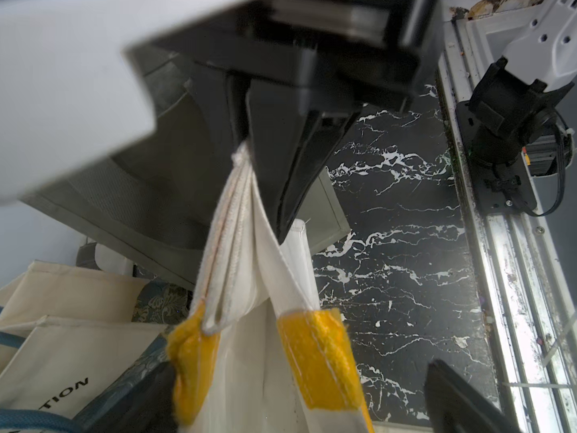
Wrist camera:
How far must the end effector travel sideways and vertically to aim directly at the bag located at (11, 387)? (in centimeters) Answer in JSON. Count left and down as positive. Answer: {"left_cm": 25.0, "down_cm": 13.3}
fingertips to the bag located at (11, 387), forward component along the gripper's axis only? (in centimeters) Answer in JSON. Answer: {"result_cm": 8.4}
